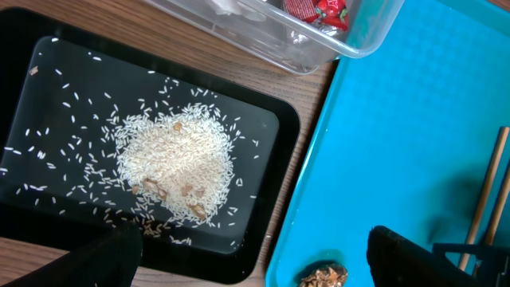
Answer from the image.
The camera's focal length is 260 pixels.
fingertips to the black tray at [48, 72]: 264mm
